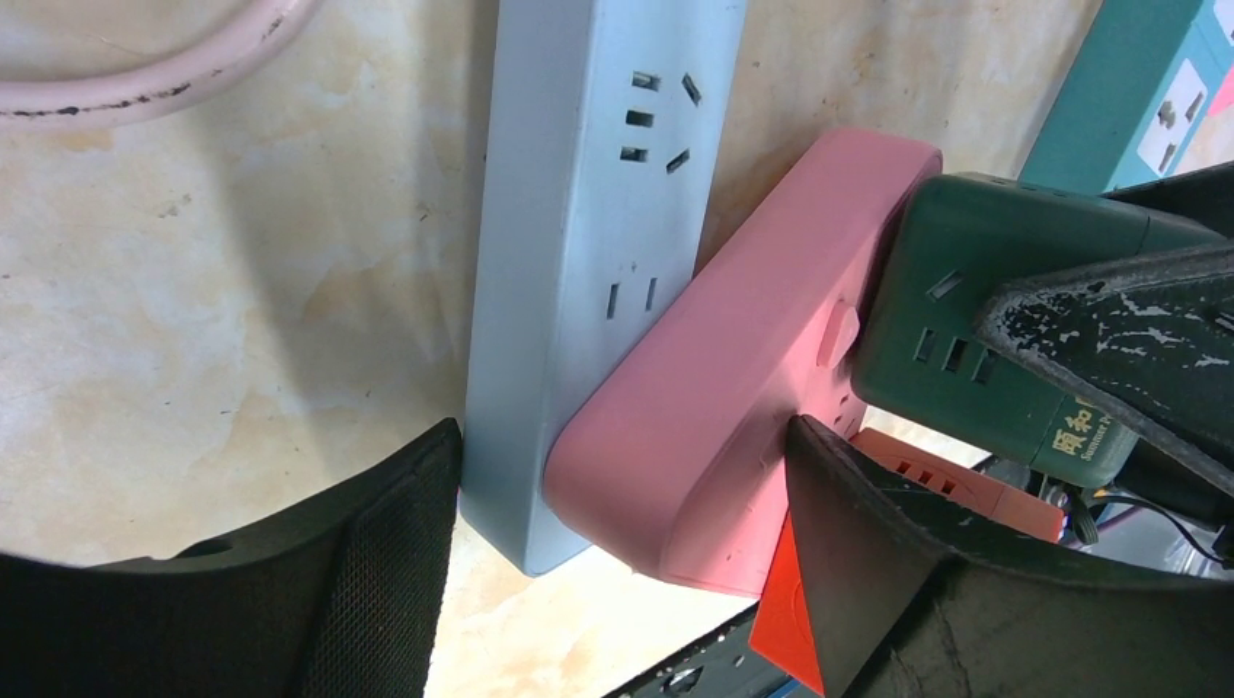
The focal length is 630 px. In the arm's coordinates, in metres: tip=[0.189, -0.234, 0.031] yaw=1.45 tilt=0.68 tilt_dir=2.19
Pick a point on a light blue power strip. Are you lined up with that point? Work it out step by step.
Light blue power strip: pixel (1154, 58)
Going straight down, the gripper lands at: (627, 430)
Gap right in the picture ≈ 0.216 m
Gap up in the picture ≈ 0.082 m
Picture right, in the arm's axes = (cos(yaw), sin(yaw)) = (cos(1.45), sin(1.45)) = (0.121, 0.993)
Picture up, in the arm's axes = (-sin(yaw), cos(yaw)) = (-0.993, 0.121)
Move = gap right × picture right + gap up × picture up = 0.216 × (0.121, 0.993) + 0.082 × (-0.993, 0.121) = (-0.055, 0.224) m
Target = tip + move = (0.189, -0.234) + (-0.055, 0.224) = (0.134, -0.010) m
Length of the move = √((-0.055)² + 0.224²) = 0.231 m
Lined up (within 0.02 m)? 0.231 ≥ 0.02, so no
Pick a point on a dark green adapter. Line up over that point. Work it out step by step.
Dark green adapter: pixel (991, 231)
Going straight down, the gripper lands at: (627, 430)
Gap right in the picture ≈ 0.065 m
Gap up in the picture ≈ 0.049 m
Picture right, in the arm's axes = (cos(yaw), sin(yaw)) = (cos(1.45), sin(1.45)) = (0.121, 0.993)
Picture up, in the arm's axes = (-sin(yaw), cos(yaw)) = (-0.993, 0.121)
Move = gap right × picture right + gap up × picture up = 0.065 × (0.121, 0.993) + 0.049 × (-0.993, 0.121) = (-0.041, 0.070) m
Target = tip + move = (0.189, -0.234) + (-0.041, 0.070) = (0.148, -0.164) m
Length of the move = √((-0.041)² + 0.070²) = 0.081 m
Lined up already (within 0.02 m)? 0.081 ≥ 0.02, so no
